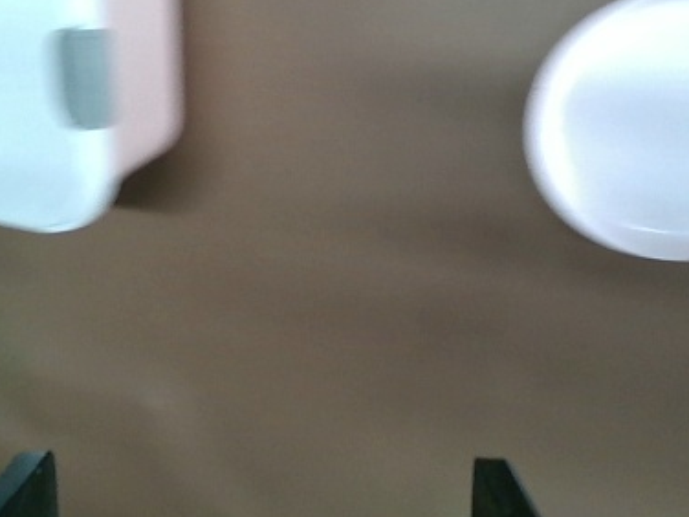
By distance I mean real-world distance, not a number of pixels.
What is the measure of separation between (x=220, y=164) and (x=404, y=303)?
20.1 centimetres

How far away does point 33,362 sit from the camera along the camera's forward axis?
810 millimetres

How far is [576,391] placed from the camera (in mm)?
587

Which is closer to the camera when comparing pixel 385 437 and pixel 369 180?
pixel 369 180

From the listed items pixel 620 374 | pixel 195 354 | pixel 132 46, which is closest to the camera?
pixel 132 46

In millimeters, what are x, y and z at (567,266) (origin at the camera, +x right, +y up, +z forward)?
(169, -6, 549)

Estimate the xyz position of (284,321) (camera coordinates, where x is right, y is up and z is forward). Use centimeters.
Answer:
(-5.6, -5.8, 66.3)

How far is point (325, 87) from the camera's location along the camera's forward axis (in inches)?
22.06

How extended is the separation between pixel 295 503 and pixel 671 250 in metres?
0.452

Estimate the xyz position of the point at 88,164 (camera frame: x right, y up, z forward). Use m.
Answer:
(-0.177, 0.066, 0.482)

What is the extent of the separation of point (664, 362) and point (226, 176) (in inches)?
15.20

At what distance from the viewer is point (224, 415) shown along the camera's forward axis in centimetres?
73.4

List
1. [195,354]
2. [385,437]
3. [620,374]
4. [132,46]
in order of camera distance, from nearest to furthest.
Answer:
[132,46] < [620,374] < [385,437] < [195,354]

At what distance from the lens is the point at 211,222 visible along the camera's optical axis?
649 millimetres

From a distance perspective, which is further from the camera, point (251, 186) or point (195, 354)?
point (195, 354)

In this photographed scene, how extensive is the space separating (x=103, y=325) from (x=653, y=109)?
0.563 meters

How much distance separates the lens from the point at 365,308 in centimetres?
62.7

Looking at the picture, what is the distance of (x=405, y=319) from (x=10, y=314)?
1.538 ft

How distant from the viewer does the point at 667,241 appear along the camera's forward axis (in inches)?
19.97

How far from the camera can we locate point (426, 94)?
21.06 inches

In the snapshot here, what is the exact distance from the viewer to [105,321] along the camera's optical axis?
2.442ft

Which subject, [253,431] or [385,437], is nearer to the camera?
[385,437]

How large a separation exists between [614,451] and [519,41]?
340 millimetres
